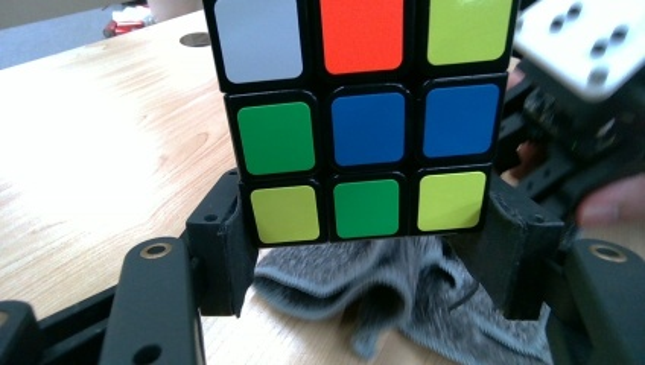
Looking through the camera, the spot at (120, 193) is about 237 mm away.
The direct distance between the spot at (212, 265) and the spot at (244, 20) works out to 52 mm.
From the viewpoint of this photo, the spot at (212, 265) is 74 mm away.
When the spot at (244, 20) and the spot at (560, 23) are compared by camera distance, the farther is the spot at (560, 23).
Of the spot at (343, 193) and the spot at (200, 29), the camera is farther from the spot at (200, 29).
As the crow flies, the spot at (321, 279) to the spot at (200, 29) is 412 mm.
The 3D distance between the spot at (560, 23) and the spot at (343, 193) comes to 124 mm.
